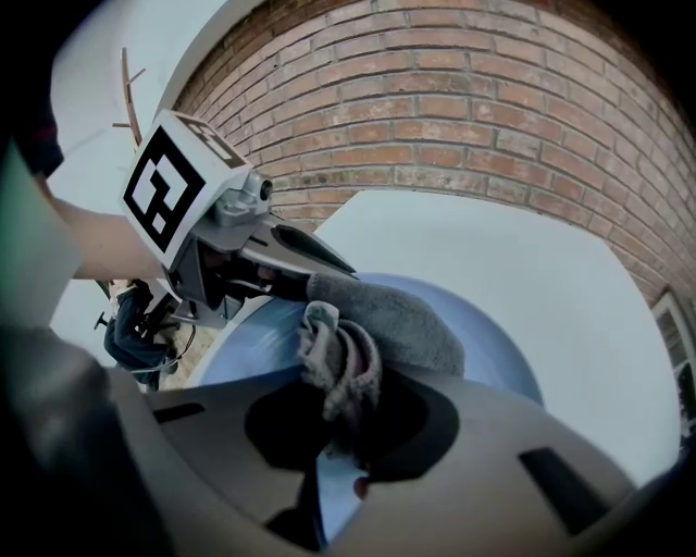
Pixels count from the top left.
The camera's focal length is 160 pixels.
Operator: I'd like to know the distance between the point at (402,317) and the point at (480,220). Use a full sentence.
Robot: The 3D distance between the point at (402,317) and the point at (480,220) comes to 31.9 cm.
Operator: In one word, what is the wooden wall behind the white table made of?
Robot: Brick
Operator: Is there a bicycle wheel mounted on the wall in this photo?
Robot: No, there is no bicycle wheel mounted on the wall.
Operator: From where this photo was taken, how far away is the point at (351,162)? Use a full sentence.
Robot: The distance from the camera to the point at (351,162) comes out to 41.9 cm.
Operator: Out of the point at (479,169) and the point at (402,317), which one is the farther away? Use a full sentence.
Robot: Ranking the point at (479,169) and the point at (402,317) by depth, the farther comes out as the point at (479,169).
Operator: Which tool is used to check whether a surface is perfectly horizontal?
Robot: A spirit level
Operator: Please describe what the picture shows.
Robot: A wide-angle view from a gripper shows grey cloth items held above a blue round surface on a white table, with another gripper bearing black-and-white square markers nearby and a brick wall behind.
